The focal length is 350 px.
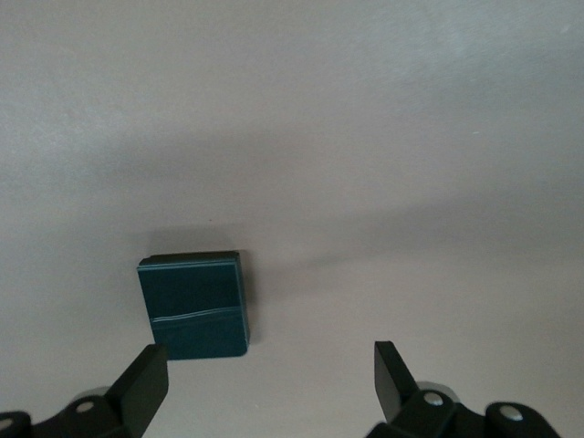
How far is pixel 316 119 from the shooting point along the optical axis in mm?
231

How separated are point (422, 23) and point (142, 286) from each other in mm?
253

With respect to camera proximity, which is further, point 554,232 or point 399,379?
point 554,232

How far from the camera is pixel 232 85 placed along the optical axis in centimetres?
22.4

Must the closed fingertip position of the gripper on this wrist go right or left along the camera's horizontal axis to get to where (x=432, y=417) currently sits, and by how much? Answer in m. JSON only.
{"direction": "right", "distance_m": 0.048}

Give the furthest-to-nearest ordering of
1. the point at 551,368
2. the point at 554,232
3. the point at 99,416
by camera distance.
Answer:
the point at 551,368 → the point at 554,232 → the point at 99,416

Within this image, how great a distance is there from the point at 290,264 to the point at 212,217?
0.067 metres

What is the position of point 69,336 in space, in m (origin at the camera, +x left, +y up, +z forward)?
(0.183, -0.095, 0.286)

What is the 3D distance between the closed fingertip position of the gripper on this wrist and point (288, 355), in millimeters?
138

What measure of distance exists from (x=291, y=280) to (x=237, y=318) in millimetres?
48

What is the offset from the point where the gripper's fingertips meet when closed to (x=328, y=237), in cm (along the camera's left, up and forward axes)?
(-3.5, 4.7, 9.4)

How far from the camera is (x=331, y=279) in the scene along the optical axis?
0.268 metres

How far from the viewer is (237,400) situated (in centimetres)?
30.7

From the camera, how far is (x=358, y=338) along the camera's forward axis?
11.25 inches

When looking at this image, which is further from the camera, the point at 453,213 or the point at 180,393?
the point at 180,393

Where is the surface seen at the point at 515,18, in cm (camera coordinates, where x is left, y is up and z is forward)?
(-13.4, 12.2, 21.2)

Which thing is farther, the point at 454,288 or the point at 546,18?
the point at 454,288

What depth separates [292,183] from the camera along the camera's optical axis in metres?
0.245

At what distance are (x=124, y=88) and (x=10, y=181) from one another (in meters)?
0.107

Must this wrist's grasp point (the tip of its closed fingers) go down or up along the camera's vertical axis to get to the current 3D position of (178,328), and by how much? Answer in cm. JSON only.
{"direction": "down", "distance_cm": 2.2}

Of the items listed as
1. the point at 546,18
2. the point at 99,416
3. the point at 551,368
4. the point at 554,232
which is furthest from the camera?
the point at 551,368

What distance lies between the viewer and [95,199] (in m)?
0.248

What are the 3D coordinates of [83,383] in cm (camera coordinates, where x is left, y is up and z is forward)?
(18.2, -14.1, 30.1)

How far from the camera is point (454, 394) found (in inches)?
11.95

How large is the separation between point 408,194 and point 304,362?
6.35 inches

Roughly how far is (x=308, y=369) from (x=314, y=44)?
0.247 meters

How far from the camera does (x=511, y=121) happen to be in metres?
0.231
